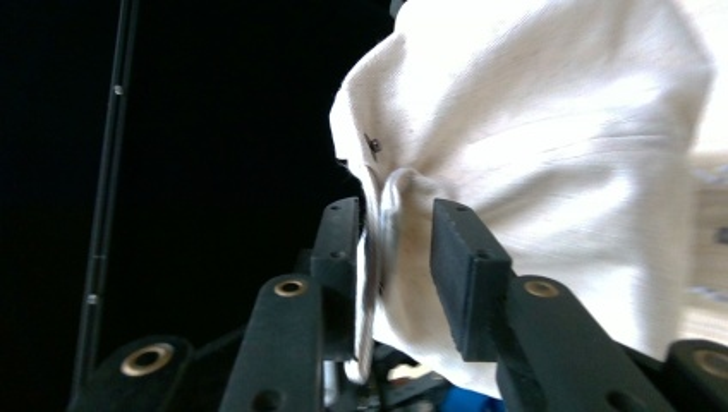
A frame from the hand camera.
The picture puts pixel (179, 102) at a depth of 1015 mm.
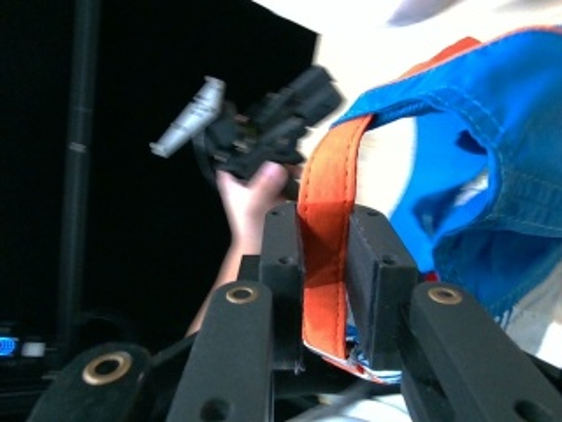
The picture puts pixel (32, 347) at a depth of 1210 mm.
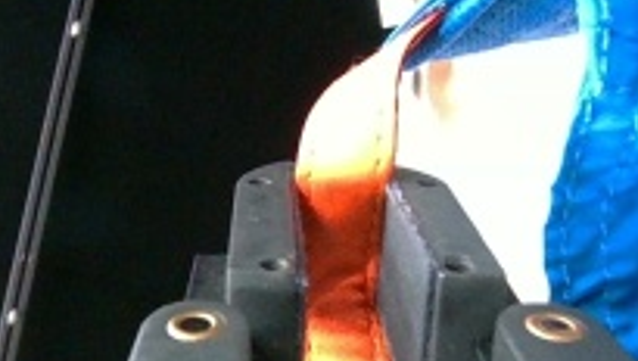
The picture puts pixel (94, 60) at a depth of 1238 mm.
